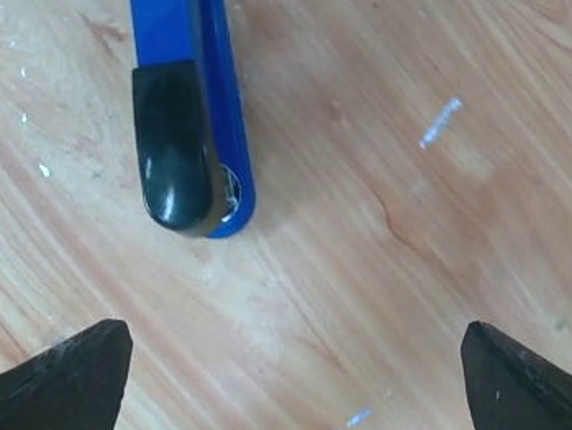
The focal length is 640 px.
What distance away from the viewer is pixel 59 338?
0.320 m

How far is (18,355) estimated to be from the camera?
12.76 inches

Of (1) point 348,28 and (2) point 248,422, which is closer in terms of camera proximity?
(1) point 348,28

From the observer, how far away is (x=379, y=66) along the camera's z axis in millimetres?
287

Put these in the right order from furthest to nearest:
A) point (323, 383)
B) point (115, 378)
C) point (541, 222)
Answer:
point (323, 383), point (541, 222), point (115, 378)

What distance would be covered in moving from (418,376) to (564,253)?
88 mm

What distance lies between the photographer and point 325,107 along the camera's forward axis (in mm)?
292

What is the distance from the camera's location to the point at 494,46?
11.00 inches

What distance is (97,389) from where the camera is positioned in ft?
0.430

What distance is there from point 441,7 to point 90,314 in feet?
0.717

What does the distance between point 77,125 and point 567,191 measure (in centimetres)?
22.9

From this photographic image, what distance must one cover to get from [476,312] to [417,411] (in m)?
0.055

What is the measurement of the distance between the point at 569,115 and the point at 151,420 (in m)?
0.245

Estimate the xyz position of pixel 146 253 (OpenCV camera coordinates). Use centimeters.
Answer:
(-6.6, 1.9, 31.0)

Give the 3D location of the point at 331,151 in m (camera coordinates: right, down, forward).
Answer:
(0.021, -0.028, 0.293)

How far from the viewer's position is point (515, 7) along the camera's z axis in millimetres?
277

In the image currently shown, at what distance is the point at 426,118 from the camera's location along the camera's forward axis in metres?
0.286

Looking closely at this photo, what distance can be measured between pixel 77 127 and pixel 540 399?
26.4 centimetres

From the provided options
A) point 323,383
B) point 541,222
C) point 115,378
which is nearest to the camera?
point 115,378

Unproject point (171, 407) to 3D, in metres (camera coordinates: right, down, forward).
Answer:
(-0.057, 0.096, 0.315)

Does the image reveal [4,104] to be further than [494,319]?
Yes

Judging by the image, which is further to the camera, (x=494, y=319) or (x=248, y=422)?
(x=248, y=422)

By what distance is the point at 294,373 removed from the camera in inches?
11.98
